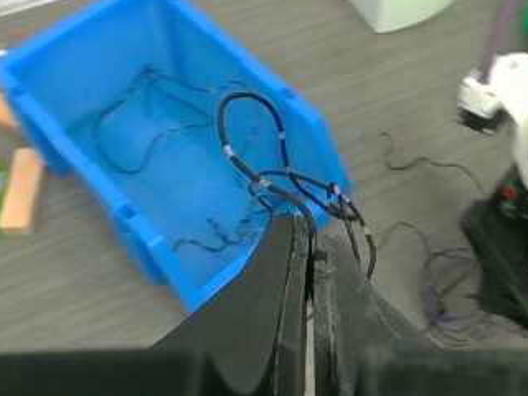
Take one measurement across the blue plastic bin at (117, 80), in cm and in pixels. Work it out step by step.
True span ~ 15.3 cm
Edges: (94, 194), (250, 55)
Span in the image = sqrt((250 - 94)**2 + (194 - 55)**2) = 209 px
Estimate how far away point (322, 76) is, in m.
0.672
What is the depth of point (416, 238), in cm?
58.5
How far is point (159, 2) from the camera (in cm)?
57.9
